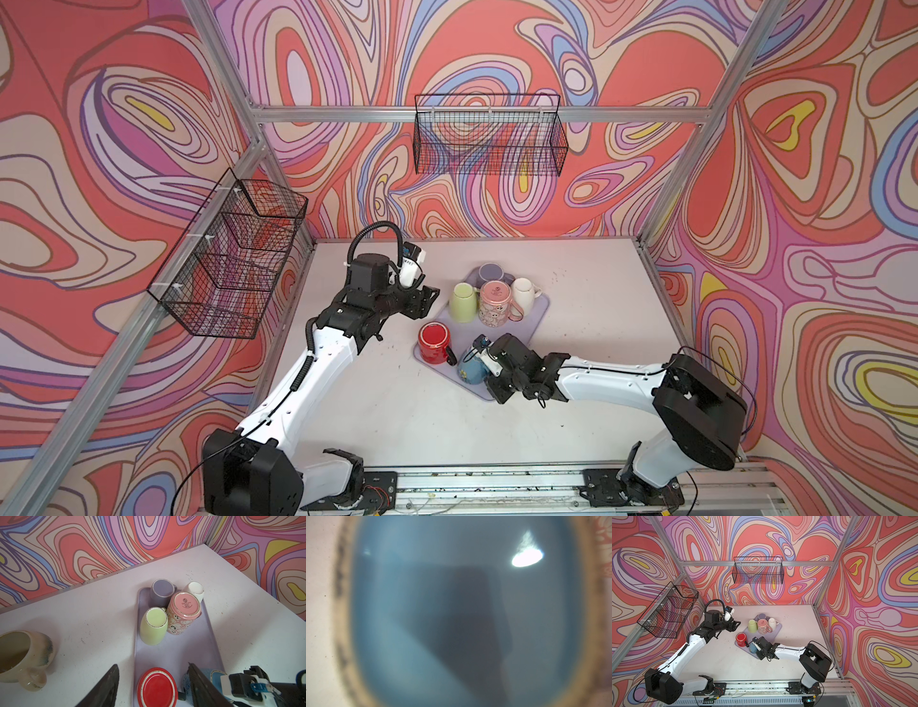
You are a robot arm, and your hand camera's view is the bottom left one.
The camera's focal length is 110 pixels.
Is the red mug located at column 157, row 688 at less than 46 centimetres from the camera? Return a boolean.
true
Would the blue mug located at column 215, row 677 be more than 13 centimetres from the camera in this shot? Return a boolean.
true
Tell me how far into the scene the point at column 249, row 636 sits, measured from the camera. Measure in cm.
39.9 centimetres
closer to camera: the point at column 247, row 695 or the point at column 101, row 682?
the point at column 101, row 682
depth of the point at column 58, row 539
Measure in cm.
32.4 centimetres
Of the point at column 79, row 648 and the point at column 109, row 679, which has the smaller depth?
the point at column 109, row 679
